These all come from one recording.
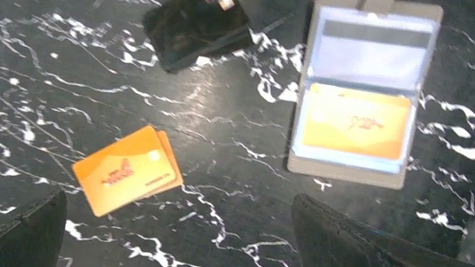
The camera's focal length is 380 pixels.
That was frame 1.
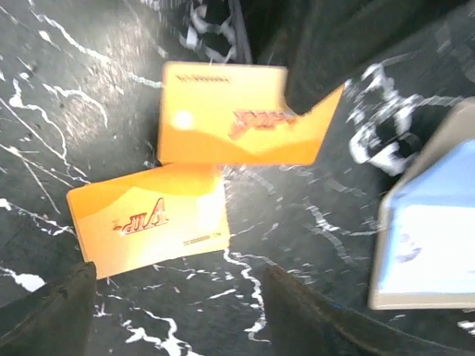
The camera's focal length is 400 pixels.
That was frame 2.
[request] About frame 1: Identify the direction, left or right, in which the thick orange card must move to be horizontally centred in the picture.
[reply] Left.
